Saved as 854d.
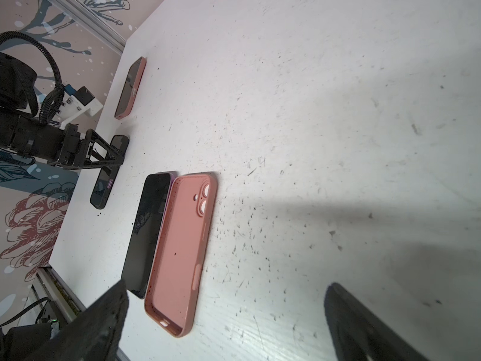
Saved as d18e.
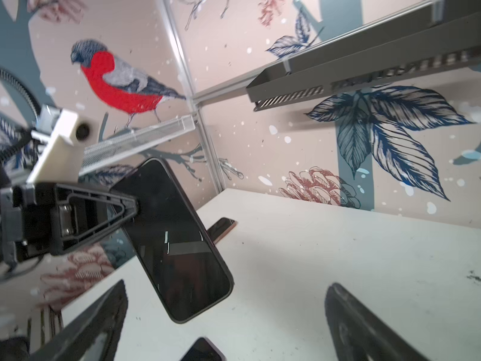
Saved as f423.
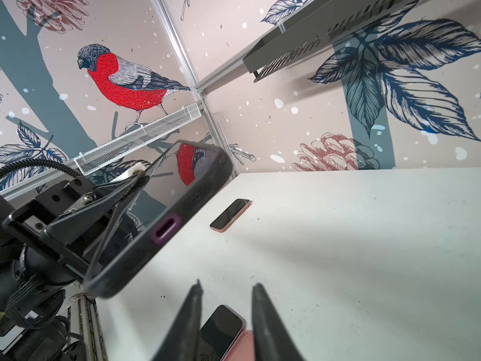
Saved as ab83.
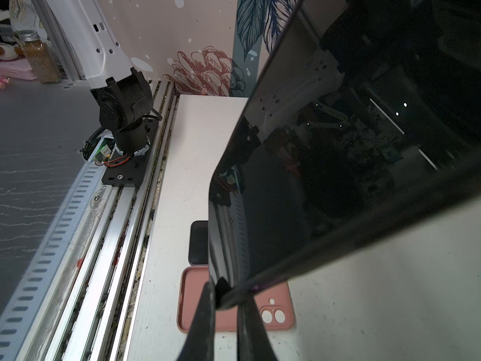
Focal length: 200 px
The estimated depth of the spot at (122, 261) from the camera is 11.6 inches.
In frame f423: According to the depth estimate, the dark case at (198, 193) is 3.0 inches from the camera.
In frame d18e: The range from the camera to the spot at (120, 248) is 28.1 inches.
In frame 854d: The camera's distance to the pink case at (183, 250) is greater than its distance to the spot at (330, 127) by 2.1 inches.
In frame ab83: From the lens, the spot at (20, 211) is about 12.3 inches away.
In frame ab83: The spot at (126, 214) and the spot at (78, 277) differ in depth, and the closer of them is the spot at (78, 277).
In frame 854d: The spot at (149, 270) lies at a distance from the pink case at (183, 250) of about 2.2 inches.
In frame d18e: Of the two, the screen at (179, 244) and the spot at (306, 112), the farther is the spot at (306, 112).
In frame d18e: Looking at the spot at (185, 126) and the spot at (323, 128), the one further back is the spot at (185, 126).
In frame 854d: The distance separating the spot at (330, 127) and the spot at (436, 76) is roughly 2.6 inches.
